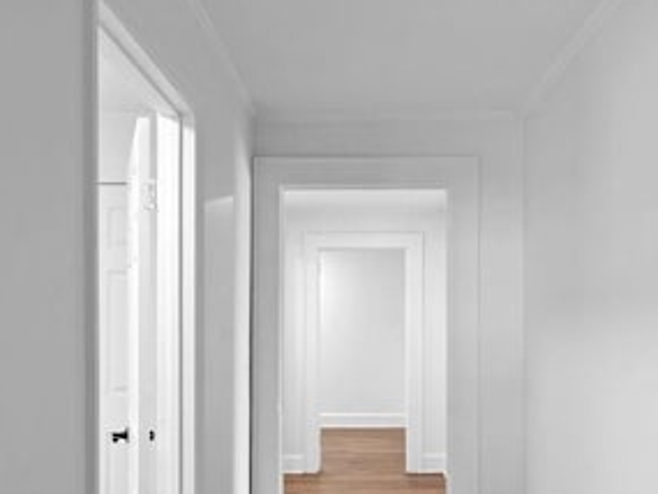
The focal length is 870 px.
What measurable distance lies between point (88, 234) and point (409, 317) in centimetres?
683

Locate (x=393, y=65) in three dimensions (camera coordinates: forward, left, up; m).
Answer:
(3.66, -0.27, 0.73)

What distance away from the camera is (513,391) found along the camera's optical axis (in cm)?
434

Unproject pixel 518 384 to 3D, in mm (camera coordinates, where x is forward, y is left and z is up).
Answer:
(4342, -956, -696)

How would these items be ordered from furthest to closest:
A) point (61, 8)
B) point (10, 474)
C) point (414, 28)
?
point (414, 28) > point (61, 8) > point (10, 474)

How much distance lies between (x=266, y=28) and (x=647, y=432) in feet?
6.21

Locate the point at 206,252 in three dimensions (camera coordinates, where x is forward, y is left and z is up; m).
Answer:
(3.06, 0.43, -0.03)

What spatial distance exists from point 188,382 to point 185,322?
0.19 meters

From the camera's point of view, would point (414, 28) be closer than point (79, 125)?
No

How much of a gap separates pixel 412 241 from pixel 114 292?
4.32m

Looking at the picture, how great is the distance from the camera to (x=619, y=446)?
2697mm

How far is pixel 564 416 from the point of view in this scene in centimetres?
347

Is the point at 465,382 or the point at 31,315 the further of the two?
the point at 465,382

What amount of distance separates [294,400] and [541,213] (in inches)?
186

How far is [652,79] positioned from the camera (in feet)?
8.17

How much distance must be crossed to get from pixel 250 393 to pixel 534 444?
1.42 m

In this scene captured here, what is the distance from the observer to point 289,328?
8.21m

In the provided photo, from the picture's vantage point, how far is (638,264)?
8.41ft

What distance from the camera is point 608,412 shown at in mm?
2849

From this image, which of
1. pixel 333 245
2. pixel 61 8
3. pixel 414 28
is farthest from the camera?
pixel 333 245

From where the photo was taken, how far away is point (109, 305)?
450cm

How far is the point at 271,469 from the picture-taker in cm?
433

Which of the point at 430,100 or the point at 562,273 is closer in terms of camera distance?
the point at 562,273
